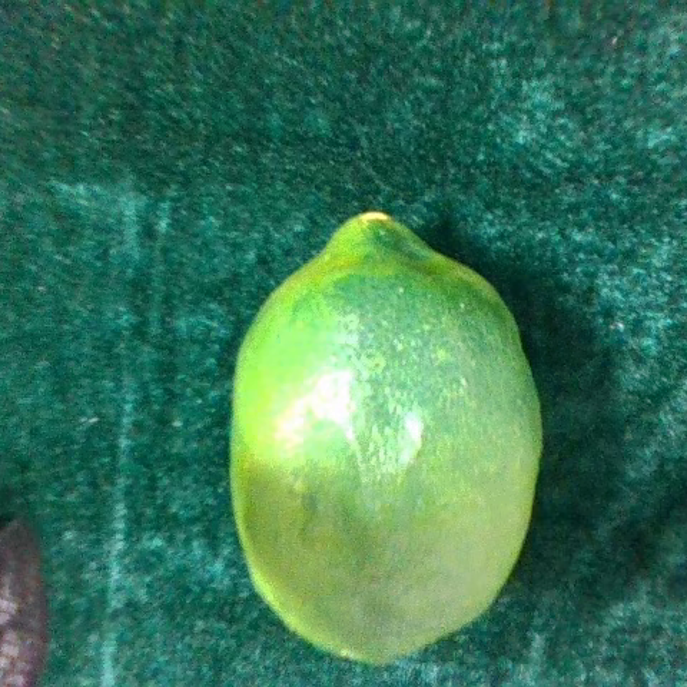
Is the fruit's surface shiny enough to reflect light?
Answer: Yes, it has bright highlights.
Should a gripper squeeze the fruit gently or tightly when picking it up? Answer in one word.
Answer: Gently
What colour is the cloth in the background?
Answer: The cloth is dark green with a slight teal tint.
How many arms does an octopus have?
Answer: Eight arms
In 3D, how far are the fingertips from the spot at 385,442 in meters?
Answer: 0.030 meters.
